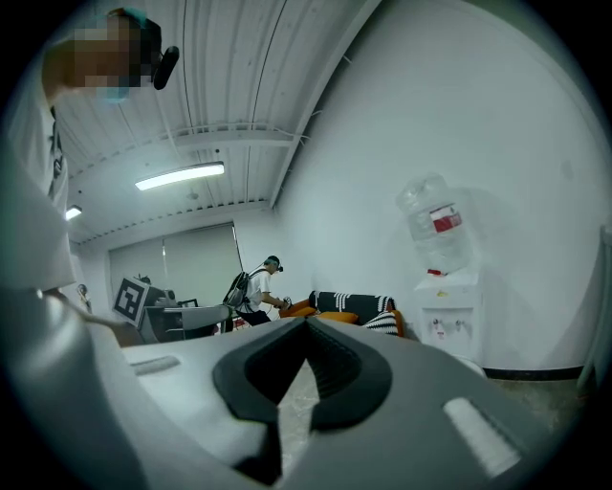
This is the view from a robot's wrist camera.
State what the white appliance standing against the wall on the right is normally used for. dispensing drinking water
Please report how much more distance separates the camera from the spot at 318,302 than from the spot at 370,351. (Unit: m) The spot at 318,302 is 2.06 meters farther back.
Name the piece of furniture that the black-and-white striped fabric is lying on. the sofa
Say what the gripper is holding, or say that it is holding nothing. nothing
